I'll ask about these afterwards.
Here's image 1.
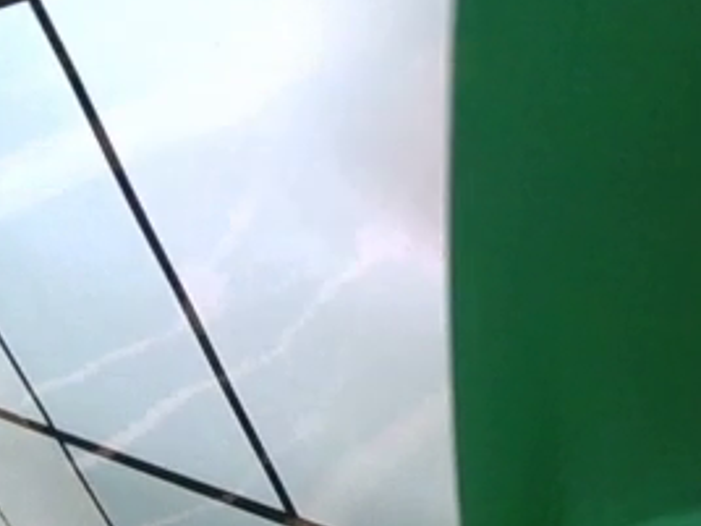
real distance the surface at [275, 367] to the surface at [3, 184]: 74mm
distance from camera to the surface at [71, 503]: 294mm
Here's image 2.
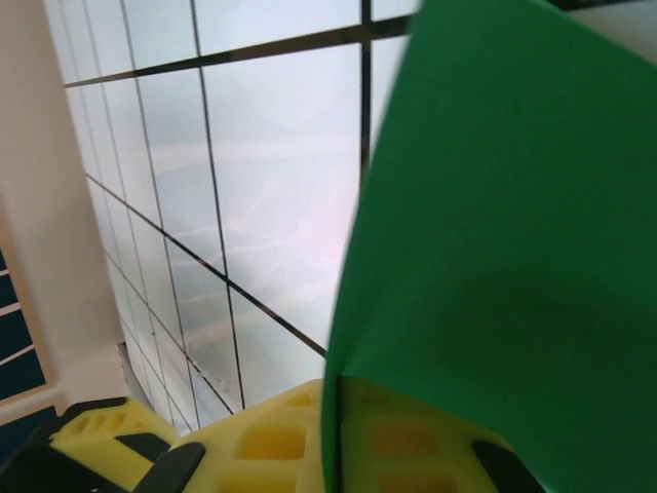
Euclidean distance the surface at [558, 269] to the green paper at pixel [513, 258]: 8mm
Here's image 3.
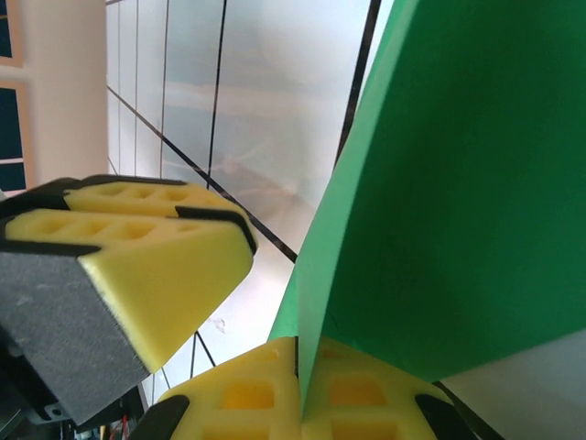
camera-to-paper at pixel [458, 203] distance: 76mm
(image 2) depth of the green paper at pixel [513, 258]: 79mm
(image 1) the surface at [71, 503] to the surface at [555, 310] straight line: 235mm
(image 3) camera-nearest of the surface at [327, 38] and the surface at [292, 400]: the surface at [292, 400]
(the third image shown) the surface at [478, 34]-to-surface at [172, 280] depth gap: 23mm
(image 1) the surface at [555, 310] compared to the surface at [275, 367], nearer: the surface at [555, 310]
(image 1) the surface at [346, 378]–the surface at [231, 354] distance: 29mm
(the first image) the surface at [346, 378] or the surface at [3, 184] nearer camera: the surface at [346, 378]
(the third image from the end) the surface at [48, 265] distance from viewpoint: 210mm
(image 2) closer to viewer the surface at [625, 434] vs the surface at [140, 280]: the surface at [625, 434]
